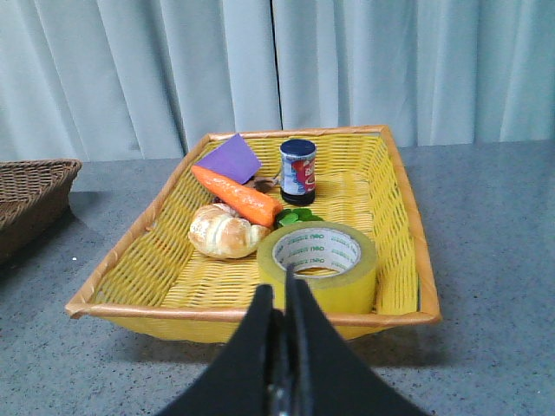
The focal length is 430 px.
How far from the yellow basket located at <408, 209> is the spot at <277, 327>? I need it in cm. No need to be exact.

Approximately 35 cm

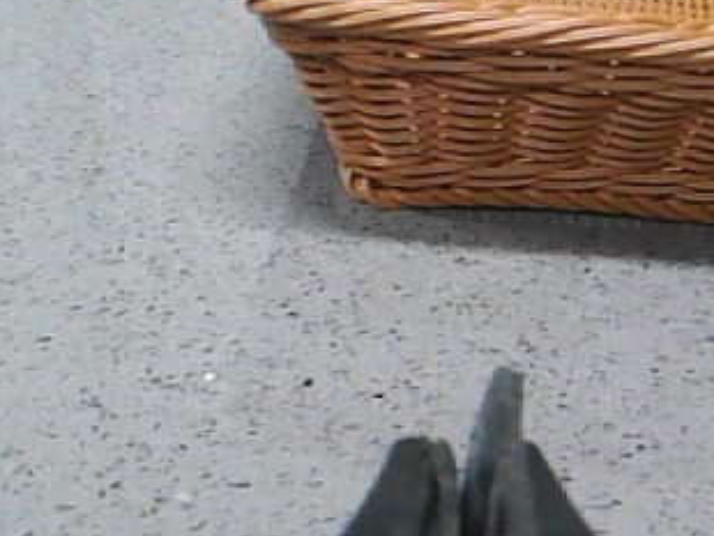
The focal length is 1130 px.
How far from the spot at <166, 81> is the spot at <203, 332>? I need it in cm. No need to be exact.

Approximately 16 cm

